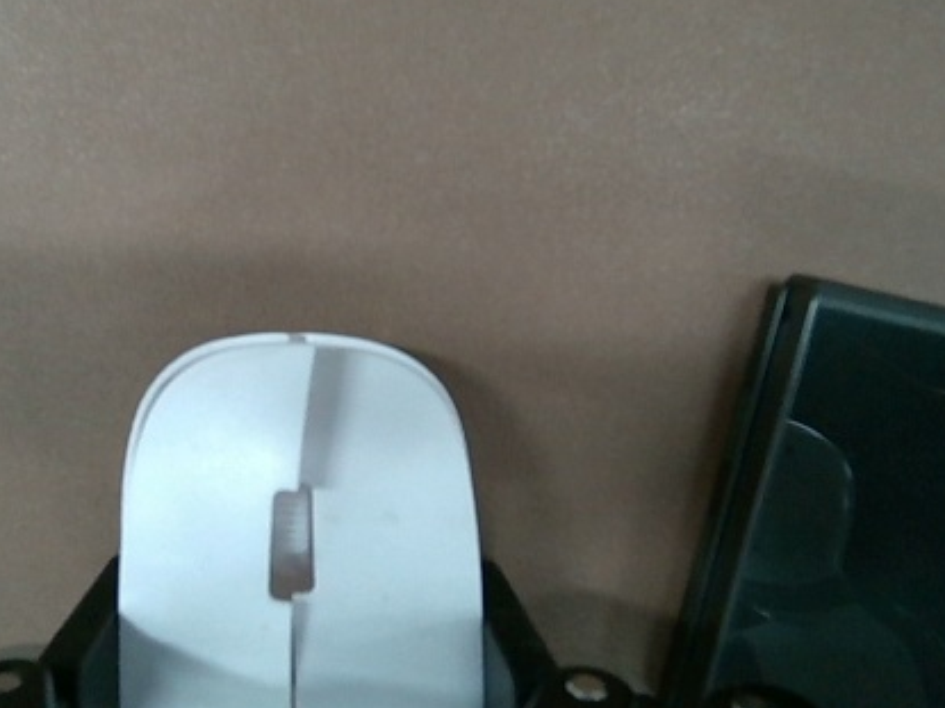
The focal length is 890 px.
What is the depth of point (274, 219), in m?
0.146
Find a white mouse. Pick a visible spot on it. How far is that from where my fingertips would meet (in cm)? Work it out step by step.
Where the fingertips would meet: pixel (307, 643), depth: about 16.4 cm
White mouse: pixel (301, 567), depth: about 12.6 cm
Forward = object depth - fingertip depth = 12.6 - 16.4 = -3.8 cm
Right of the fingertips: about 0.2 cm
Down from the fingertips: about -2.5 cm
Total distance = sqrt(forward^2 + right^2 + down^2) = sqrt((-3.8)^2 + 0.2^2 + (-2.5)^2) = 4.6 cm
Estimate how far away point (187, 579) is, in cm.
12.7
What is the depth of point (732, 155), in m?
0.141
